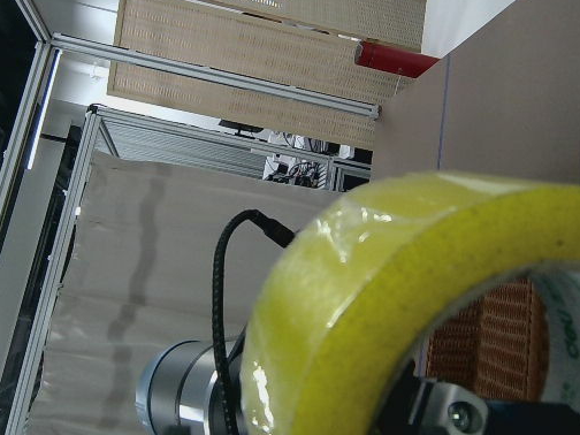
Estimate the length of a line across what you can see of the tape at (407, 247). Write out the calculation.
Real span ≈ 13.2 cm
Opposite edges: (241, 382), (568, 186)
Span in pixels = √((568 - 241)² + (382 - 186)²) = 381 px
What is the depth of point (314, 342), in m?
0.157
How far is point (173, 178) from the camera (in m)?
2.013
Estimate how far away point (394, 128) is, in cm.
135.6
